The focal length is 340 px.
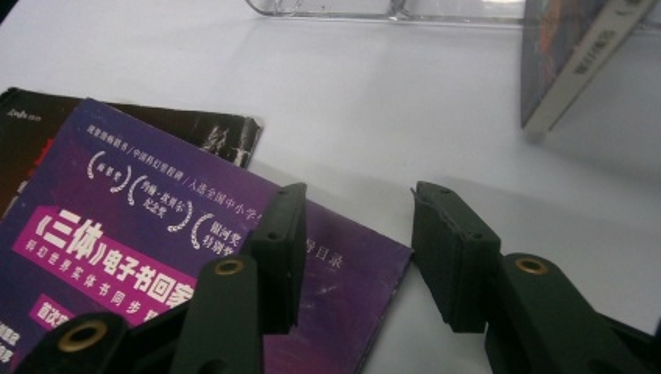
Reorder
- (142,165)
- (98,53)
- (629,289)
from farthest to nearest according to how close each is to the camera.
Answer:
(98,53) → (142,165) → (629,289)

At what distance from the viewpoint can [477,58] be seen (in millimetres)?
124

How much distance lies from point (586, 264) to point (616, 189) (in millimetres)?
24

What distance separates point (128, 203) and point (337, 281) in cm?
9.8

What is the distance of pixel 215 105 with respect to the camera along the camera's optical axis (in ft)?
0.53

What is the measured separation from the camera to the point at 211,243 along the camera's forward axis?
0.11 m

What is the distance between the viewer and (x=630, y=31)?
66 mm

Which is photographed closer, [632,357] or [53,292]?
[632,357]

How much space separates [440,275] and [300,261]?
0.03 m

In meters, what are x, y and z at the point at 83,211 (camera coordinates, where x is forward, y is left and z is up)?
(0.151, 0.111, -0.011)

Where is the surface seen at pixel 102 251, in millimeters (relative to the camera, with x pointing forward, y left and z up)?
(139, 94, -26)

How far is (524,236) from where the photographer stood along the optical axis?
0.321ft

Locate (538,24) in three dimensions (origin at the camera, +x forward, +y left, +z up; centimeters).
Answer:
(10.0, -6.2, 4.9)

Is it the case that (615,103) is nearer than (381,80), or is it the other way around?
(615,103)

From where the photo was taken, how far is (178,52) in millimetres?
188

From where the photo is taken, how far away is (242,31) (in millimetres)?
176

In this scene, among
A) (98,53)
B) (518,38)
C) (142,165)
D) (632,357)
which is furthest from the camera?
(98,53)

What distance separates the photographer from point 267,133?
144mm

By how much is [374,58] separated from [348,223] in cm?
7.2

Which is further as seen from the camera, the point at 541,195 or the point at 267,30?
the point at 267,30

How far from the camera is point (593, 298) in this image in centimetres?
8.7

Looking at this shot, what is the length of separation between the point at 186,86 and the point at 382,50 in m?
0.10

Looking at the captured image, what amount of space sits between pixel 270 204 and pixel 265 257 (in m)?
0.02
